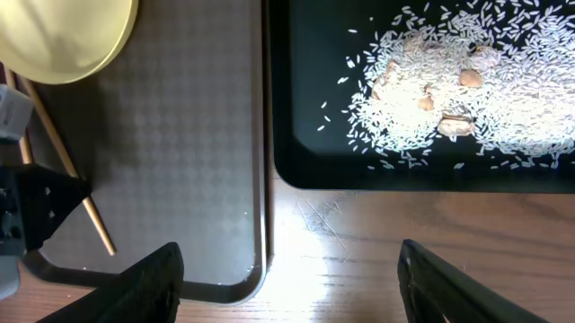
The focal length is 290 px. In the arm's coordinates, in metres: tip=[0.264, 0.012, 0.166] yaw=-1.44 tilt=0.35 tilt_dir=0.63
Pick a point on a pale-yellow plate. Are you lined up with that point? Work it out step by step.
Pale-yellow plate: pixel (65, 36)
Where the gripper would land: (317, 178)
Offset right in the image ≈ -0.255 m
Offset up in the image ≈ 0.133 m
Image right, in the arm's axes = (cos(yaw), sin(yaw)) = (cos(-1.44), sin(-1.44)) = (0.130, -0.991)
Image up, in the arm's axes = (-sin(yaw), cos(yaw)) = (0.991, 0.130)
Move = offset right × image right + offset up × image up = -0.255 × (0.130, -0.991) + 0.133 × (0.991, 0.130) = (0.099, 0.270) m
Target = tip + move = (0.264, 0.012) + (0.099, 0.270) = (0.363, 0.282) m
Length of the move = √(0.099² + 0.270²) = 0.288 m
Lined up (within 0.02 m)? 0.288 ≥ 0.02, so no
